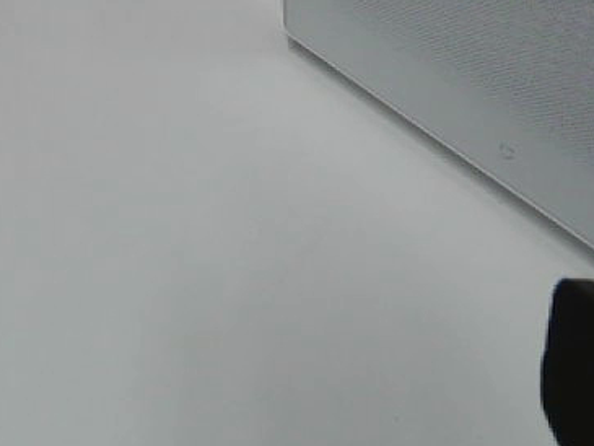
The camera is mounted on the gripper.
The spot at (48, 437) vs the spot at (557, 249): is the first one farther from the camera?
No.
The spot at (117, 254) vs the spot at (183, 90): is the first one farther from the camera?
No.
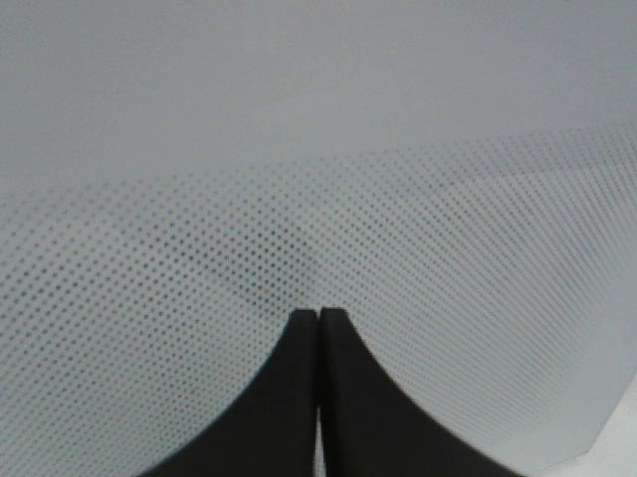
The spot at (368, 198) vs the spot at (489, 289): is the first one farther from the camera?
No.
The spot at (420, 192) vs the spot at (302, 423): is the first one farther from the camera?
Yes.
